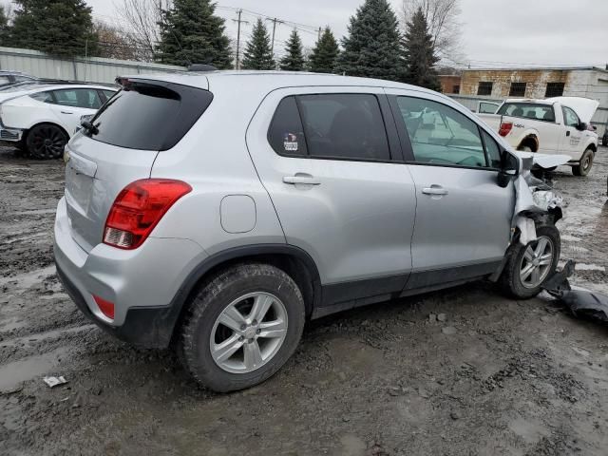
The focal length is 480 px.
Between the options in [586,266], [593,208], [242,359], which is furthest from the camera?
[593,208]

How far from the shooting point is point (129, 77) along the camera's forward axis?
3010mm

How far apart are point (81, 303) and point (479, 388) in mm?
2399

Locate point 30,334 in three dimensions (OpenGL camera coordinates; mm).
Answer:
(-1909, -747, -3346)

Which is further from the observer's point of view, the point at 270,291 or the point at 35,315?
the point at 35,315

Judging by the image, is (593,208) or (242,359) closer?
(242,359)

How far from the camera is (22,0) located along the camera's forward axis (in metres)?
29.7

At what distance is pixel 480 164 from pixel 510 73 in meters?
41.8

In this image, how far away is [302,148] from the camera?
277cm

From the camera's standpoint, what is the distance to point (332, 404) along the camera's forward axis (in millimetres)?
2746

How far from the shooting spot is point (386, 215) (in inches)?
120

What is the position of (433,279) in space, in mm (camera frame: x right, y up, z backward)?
(957, -382, -3531)

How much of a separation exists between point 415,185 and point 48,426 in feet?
8.30

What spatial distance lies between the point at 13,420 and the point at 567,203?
9662 mm

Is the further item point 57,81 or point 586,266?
point 57,81

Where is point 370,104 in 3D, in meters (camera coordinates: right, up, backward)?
(0.44, 0.81, -3.15)

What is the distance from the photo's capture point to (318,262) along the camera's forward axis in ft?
9.30

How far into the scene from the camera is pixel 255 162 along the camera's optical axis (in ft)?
8.41

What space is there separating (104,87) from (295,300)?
9.59 metres

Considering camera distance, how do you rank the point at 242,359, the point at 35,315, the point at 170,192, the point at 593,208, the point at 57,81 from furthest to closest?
1. the point at 57,81
2. the point at 593,208
3. the point at 35,315
4. the point at 242,359
5. the point at 170,192

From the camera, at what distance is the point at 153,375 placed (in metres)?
2.93

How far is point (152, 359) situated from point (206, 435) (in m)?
0.83

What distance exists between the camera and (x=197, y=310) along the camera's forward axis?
2.49 metres
